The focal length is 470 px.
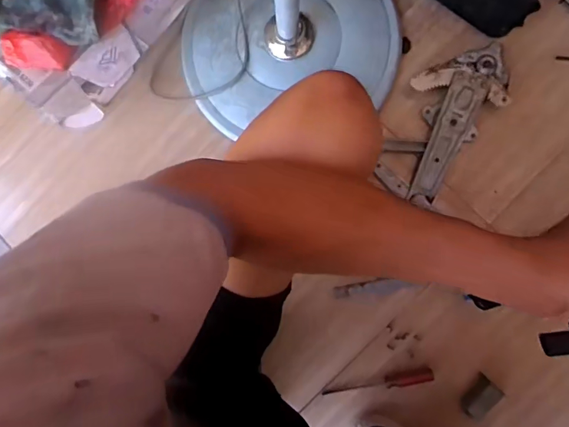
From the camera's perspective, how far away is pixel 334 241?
0.32 metres

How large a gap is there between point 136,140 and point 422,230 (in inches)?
26.82

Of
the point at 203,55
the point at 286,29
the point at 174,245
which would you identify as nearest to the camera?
the point at 174,245

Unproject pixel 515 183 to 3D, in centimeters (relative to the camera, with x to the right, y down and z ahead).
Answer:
(39.4, -5.2, 81.1)

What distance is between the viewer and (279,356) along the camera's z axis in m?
0.84

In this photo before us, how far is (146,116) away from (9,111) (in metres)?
0.27

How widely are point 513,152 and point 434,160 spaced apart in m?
0.14

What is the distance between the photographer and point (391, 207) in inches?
12.25

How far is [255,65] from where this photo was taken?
807 mm

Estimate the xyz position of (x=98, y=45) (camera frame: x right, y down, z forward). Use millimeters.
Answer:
(-298, -269, 735)

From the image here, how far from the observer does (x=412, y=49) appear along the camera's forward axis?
0.84m

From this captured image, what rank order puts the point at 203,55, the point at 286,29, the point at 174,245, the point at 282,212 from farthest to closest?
the point at 203,55 → the point at 286,29 → the point at 282,212 → the point at 174,245

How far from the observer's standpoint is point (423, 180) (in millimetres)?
799

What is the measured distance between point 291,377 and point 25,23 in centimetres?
71.9

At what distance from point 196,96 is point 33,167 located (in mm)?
350

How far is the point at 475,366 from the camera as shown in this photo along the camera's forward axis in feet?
2.63

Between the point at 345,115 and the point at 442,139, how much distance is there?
49.2 centimetres

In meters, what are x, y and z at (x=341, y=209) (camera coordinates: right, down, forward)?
(0.038, -0.002, 0.312)

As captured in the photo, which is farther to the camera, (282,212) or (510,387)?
(510,387)

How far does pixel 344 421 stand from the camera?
82.3 cm

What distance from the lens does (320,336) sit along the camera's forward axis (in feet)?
2.74

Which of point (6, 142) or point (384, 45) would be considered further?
point (6, 142)

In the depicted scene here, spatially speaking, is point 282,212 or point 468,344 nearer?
point 282,212
